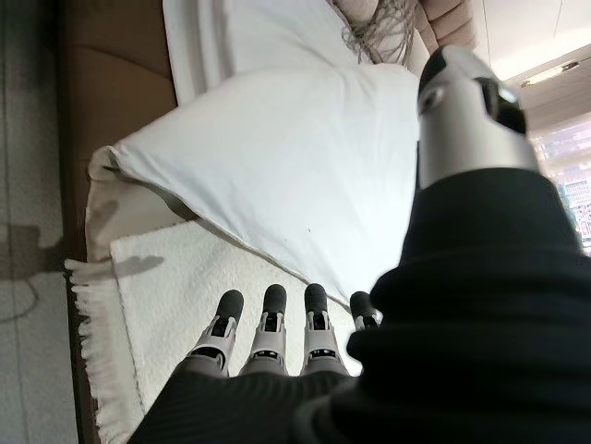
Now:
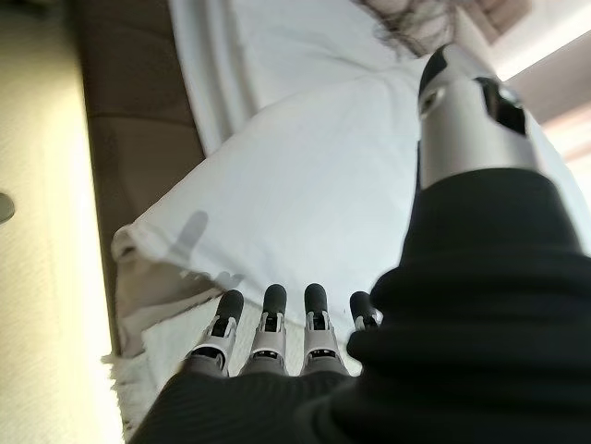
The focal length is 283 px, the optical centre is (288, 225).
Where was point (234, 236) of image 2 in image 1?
[205, 169]
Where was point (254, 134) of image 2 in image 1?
[231, 91]
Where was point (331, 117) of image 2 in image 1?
[295, 92]
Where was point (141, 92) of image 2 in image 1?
[123, 33]
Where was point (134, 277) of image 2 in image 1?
[106, 194]
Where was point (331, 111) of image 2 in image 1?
[296, 87]
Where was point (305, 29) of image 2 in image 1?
[283, 14]
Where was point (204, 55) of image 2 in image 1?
[189, 12]
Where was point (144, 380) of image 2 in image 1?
[108, 284]
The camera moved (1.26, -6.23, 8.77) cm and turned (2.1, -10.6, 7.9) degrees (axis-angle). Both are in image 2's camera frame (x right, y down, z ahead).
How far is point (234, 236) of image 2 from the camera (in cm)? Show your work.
Match in image 1: (205, 169)
Lens distortion: small
With the camera's turn undone = (205, 169) rotated by (-2.1, 10.6, -7.9) degrees = (254, 189)
Shift in y = 189 - 236 = -47 px
Pixels from centre = 189 - 225 = -36 px
Depth = (focal length * move down - pixels from centre * move ahead) / shift = (283 * (-6.23) - (-36) * 8.77) / (-47) = (-1763.09 - (-315.72)) / (-47) = -1447.37 / (-47) = 30.8 cm
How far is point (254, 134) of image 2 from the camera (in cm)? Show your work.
Match in image 1: (231, 91)
Lens distortion: small
With the camera's turn undone = (231, 91) rotated by (-2.1, 10.6, -7.9) degrees = (268, 112)
Shift in y = 112 - 134 = -22 px
Pixels from centre = 112 - 225 = -113 px
Depth = (focal length * move down - pixels from centre * move ahead) / shift = (283 * (-6.23) - (-113) * 8.77) / (-22) = (-1763.09 - (-991.01)) / (-22) = -772.08 / (-22) = 35.1 cm
